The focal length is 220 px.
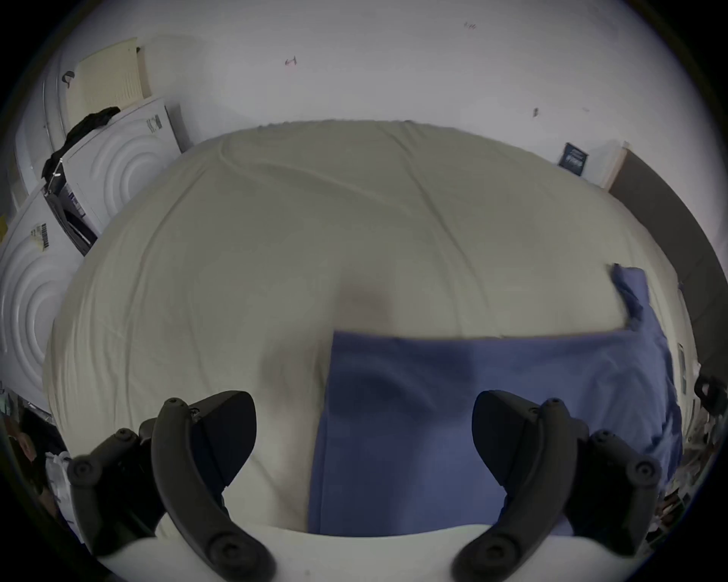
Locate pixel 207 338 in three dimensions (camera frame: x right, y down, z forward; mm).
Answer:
(-129, 39, 145)

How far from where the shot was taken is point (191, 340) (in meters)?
0.143

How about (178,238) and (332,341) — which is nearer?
(332,341)

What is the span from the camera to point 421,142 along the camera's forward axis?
1.269ft

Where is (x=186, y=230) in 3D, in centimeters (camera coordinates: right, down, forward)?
(-24.5, -8.4, 22.4)

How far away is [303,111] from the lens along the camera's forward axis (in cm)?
63.7

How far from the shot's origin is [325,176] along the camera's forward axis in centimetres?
27.6

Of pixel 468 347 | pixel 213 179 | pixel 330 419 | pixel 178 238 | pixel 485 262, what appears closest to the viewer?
pixel 330 419

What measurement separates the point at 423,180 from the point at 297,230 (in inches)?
7.44

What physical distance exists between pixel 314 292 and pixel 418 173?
0.244 meters

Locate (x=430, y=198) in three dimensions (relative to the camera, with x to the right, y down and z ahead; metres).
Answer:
(0.082, -0.116, 0.242)

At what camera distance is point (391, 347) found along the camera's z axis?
143mm

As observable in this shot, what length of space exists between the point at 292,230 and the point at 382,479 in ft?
0.738

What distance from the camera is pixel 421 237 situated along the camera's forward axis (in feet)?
0.662

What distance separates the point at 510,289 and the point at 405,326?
0.107 metres

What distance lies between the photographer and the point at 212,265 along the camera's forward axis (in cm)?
18.6

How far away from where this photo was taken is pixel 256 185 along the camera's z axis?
10.70 inches

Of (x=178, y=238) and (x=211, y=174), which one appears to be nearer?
(x=178, y=238)

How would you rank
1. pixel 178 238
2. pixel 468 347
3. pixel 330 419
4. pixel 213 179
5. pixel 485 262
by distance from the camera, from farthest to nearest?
pixel 213 179
pixel 178 238
pixel 485 262
pixel 468 347
pixel 330 419

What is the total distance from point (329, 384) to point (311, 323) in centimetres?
4.6

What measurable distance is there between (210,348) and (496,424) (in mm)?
191

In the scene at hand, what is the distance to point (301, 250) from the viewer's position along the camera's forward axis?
0.632 feet

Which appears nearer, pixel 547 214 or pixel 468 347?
pixel 468 347
